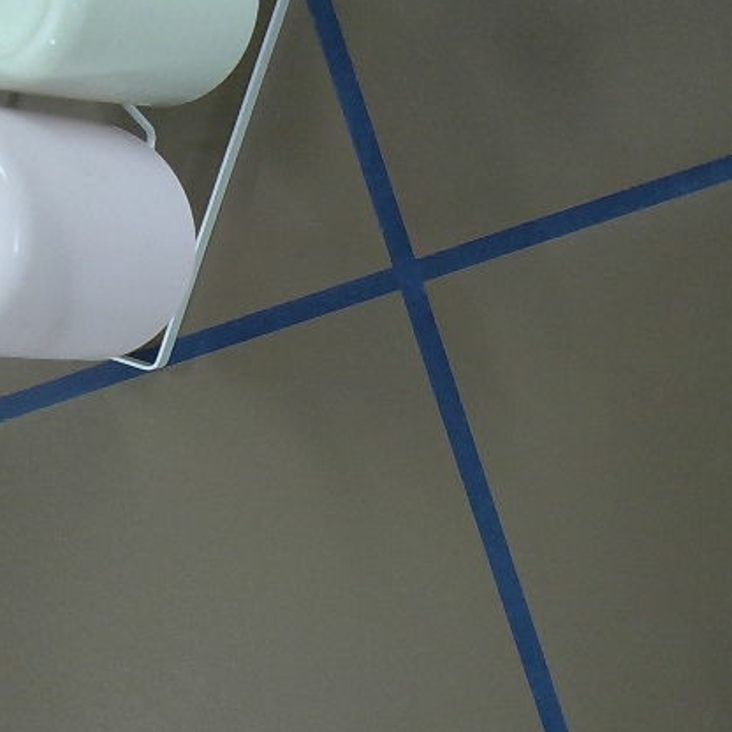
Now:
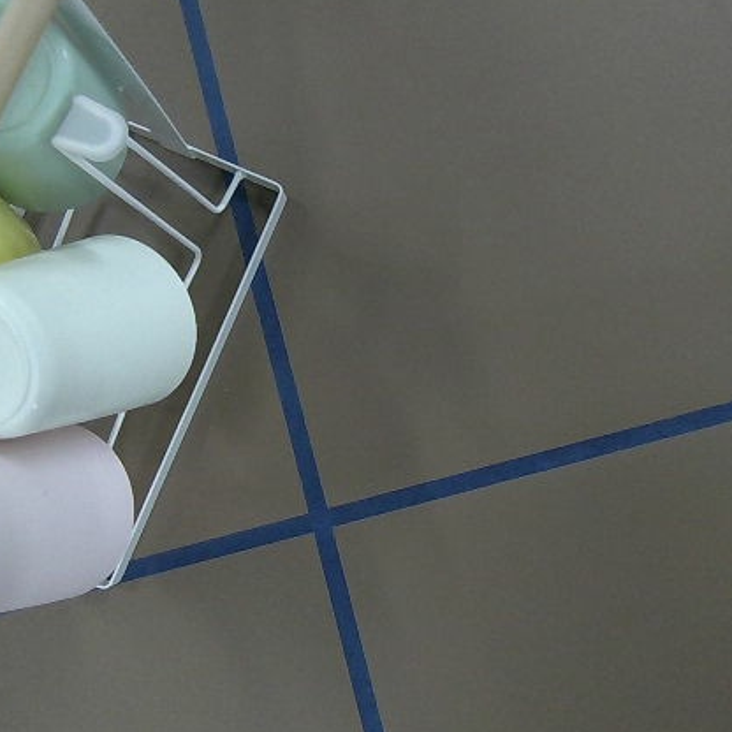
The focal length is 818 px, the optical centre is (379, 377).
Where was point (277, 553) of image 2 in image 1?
[357, 317]
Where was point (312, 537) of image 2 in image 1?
[398, 295]
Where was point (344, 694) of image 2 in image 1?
[449, 478]
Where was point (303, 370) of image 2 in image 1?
[375, 85]
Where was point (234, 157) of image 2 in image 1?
out of view
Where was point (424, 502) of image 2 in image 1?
[536, 244]
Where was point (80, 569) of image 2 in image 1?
[140, 291]
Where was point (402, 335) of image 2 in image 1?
[498, 32]
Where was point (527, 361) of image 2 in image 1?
[657, 58]
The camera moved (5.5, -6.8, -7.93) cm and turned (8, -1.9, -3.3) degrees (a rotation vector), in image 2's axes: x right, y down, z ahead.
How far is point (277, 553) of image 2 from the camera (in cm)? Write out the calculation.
Match in image 1: (357, 317)
Lens distortion: small
Without the rotation = (357, 317) rotated by (-8, 1.9, 3.3) degrees = (384, 431)
Disparity in y = 431 - 553 = -122 px
Pixels from centre = 431 - 377 = 54 px
Depth = (focal length * move down - pixels from centre * move ahead) / disparity = (818 * (-6.8) - 54 * (-7.93)) / (-122) = (-5562.4 - (-428.22)) / (-122) = -5134.18 / (-122) = 42.1 cm
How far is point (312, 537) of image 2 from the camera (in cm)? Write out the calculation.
Match in image 1: (398, 295)
Lens distortion: small
Without the rotation = (398, 295) rotated by (-8, 1.9, 3.3) degrees = (426, 411)
Disparity in y = 411 - 537 = -126 px
Pixels from centre = 411 - 377 = 34 px
Depth = (focal length * move down - pixels from centre * move ahead) / disparity = (818 * (-6.8) - 34 * (-7.93)) / (-126) = (-5562.4 - (-269.62)) / (-126) = -5292.78 / (-126) = 42.0 cm
